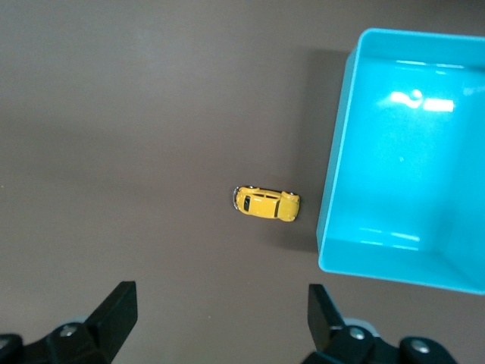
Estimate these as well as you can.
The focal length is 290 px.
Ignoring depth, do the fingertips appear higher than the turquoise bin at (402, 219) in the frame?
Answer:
no
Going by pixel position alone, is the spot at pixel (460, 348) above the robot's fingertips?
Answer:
no
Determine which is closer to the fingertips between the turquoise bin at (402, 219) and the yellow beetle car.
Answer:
yellow beetle car
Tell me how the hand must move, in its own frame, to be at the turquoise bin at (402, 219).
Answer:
279 mm to the right, 39 mm down and 321 mm forward
